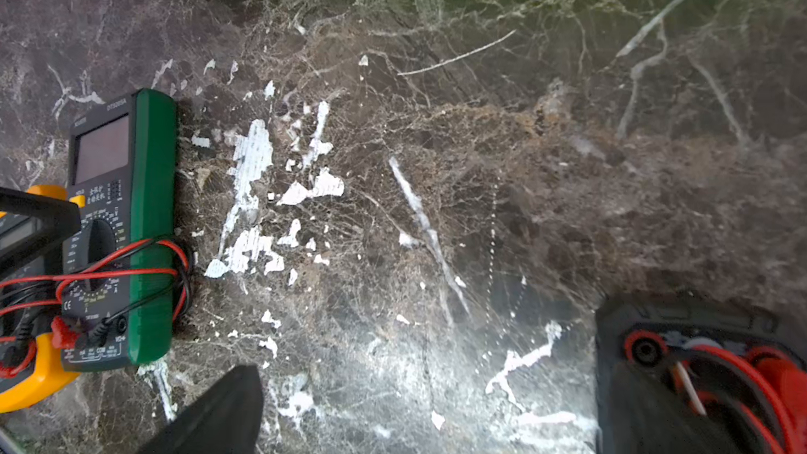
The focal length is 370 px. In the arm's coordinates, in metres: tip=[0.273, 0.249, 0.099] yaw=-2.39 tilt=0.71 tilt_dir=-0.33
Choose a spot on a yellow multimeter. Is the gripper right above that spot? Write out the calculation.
Yellow multimeter: at (3, 393)
Where the gripper would land: (503, 319)
Offset right in the picture: about -0.320 m
Offset up in the picture: about -0.061 m
Picture right, in the arm's axes = (cos(yaw), sin(yaw)) = (cos(-2.39), sin(-2.39)) = (-0.731, -0.683)
Picture up, in the arm's axes = (-sin(yaw), cos(yaw)) = (0.683, -0.731)
Move = offset right * picture right + offset up * picture up = -0.320 * (-0.731, -0.683) + (-0.061) * (0.683, -0.731) = (0.192, 0.263) m
New position = tip + move = (0.273, 0.249) + (0.192, 0.263) = (0.465, 0.512) m
Length of the move = sqrt(0.192^2 + 0.263^2) = 0.326 m
Lined up (within 0.02 m)? 0.326 >= 0.02, so no
